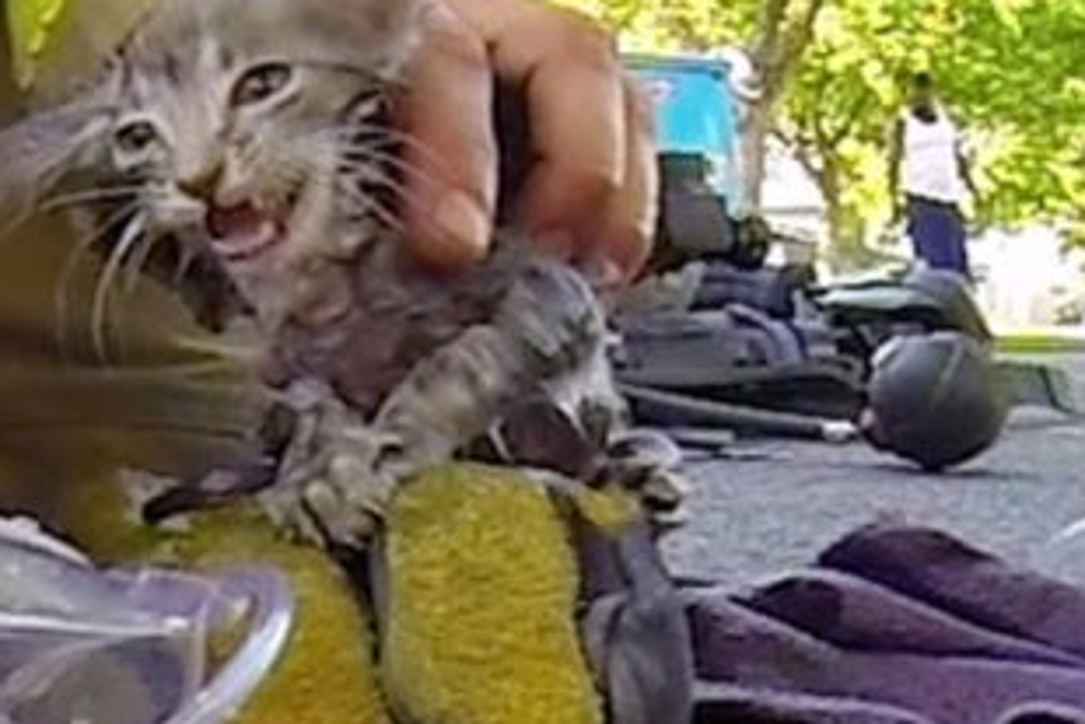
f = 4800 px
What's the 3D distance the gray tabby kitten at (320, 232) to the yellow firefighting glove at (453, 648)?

It's about 0.5 ft.

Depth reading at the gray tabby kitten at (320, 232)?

About 4.0 ft.

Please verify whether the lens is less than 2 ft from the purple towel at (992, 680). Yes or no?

No.

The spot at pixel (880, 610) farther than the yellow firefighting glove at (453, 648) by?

About 0.6 ft.

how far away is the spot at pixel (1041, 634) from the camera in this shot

The spot at pixel (1041, 634) sits about 4.2 ft away.

